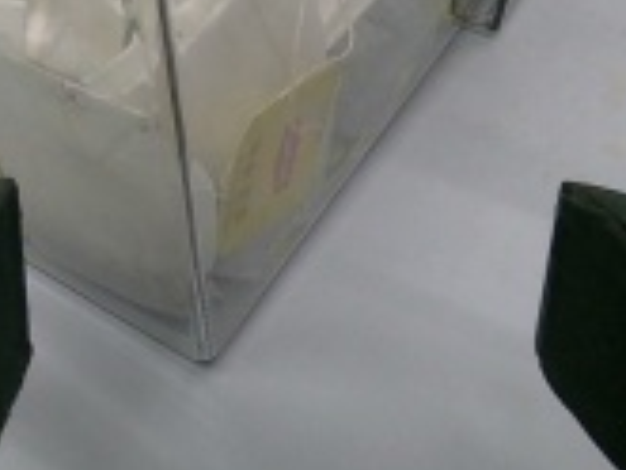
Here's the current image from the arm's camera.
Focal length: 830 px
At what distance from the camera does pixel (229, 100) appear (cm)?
12 cm
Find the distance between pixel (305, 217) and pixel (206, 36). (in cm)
6 cm
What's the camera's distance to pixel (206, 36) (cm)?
11 cm
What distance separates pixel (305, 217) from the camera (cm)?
16 cm
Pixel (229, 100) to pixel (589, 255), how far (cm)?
5 cm
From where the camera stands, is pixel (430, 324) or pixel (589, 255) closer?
Pixel (589, 255)
